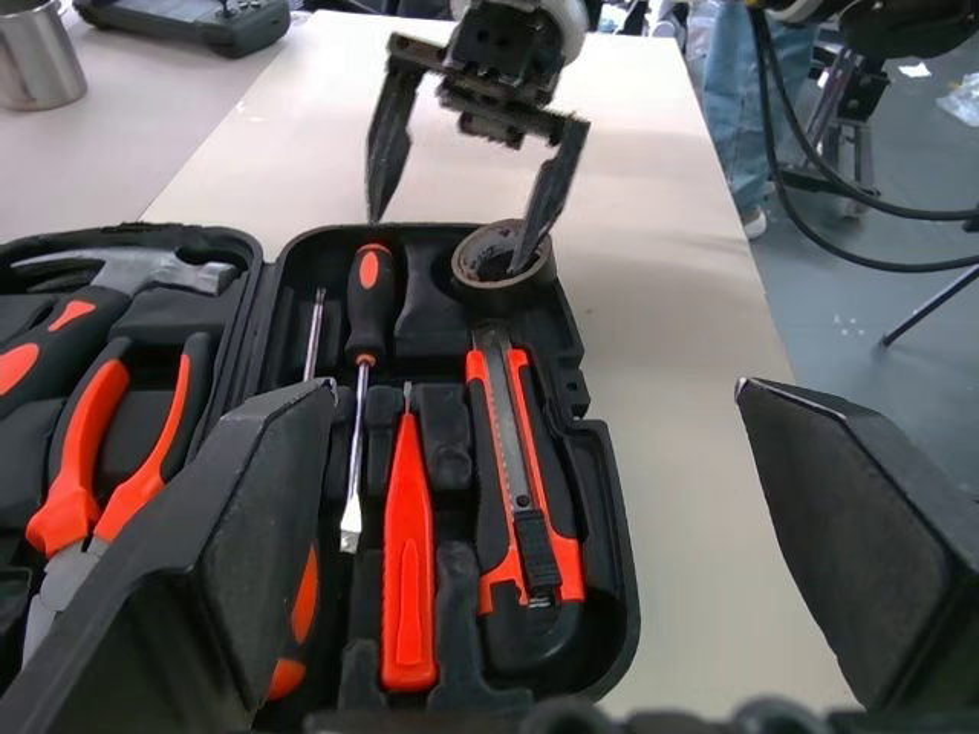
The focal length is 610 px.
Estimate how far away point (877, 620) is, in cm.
6.8
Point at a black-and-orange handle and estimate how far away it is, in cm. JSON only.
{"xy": [42, 363], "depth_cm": 25.0}
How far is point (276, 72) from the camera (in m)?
0.554
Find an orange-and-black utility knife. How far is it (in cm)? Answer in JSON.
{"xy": [528, 549], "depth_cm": 21.1}
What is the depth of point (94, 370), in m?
0.250
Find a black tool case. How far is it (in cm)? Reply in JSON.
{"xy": [172, 641], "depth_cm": 6.0}
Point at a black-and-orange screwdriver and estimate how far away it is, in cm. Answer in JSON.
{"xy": [372, 289], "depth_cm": 29.7}
